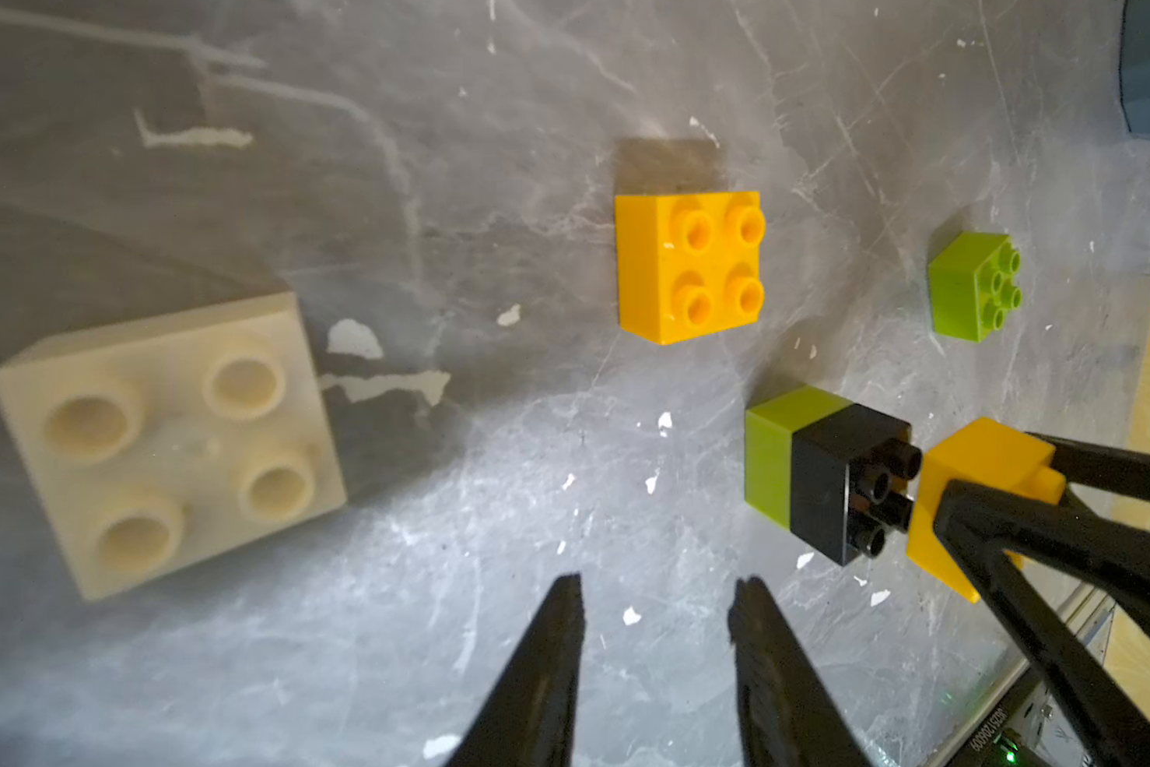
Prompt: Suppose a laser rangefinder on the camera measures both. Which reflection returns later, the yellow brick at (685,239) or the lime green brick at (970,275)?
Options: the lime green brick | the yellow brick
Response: the lime green brick

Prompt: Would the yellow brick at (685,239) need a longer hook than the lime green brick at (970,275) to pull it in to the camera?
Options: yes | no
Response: no

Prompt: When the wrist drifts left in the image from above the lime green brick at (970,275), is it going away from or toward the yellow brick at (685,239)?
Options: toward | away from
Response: toward

